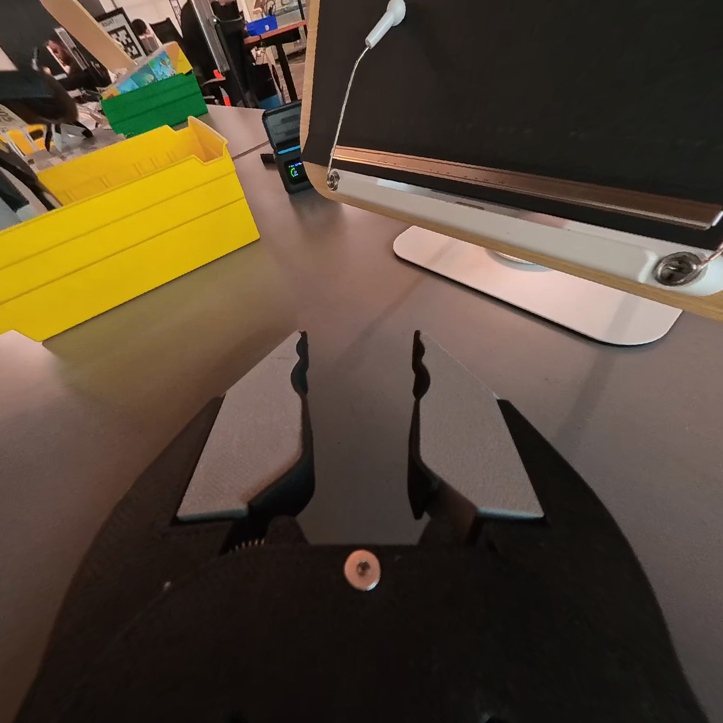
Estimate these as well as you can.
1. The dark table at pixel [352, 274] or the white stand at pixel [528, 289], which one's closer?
The white stand
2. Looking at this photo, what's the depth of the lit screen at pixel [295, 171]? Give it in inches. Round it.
17 inches
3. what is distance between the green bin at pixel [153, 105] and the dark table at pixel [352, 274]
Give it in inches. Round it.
43 inches
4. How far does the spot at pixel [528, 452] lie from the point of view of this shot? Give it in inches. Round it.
3 inches
